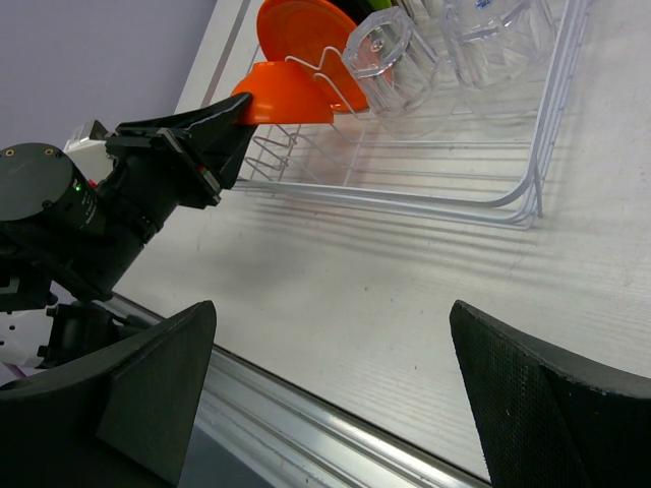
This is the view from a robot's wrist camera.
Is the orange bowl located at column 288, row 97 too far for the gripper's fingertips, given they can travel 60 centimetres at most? No
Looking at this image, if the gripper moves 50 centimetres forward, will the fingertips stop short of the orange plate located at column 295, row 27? No
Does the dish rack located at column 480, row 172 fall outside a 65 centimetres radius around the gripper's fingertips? No
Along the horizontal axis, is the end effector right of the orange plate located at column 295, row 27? Yes
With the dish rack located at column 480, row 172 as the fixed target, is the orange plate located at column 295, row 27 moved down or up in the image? down
